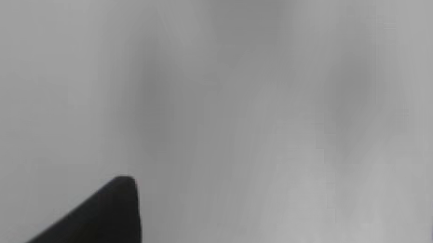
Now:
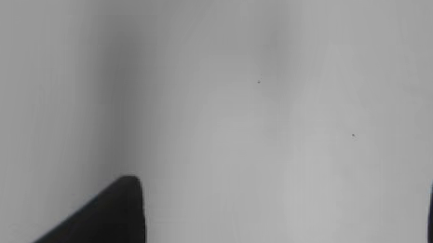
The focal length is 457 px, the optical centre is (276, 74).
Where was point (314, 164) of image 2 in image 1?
out of view
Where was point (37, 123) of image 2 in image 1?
out of view
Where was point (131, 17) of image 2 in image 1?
[53, 172]
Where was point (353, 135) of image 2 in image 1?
out of view
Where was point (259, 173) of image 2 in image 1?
out of view
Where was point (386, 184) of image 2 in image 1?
out of view
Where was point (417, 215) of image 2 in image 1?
out of view
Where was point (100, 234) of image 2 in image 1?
on the gripper
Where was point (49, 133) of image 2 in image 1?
out of view
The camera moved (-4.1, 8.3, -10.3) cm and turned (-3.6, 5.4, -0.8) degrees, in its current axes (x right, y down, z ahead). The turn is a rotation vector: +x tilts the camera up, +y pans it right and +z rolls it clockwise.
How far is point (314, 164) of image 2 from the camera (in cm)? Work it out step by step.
Same point in image 1: out of view, so can't triangulate
Depth by eye ~ 36.2 cm
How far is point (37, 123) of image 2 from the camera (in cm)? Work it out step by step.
Same point in image 1: out of view, so can't triangulate
Depth by eye ~ 36.1 cm
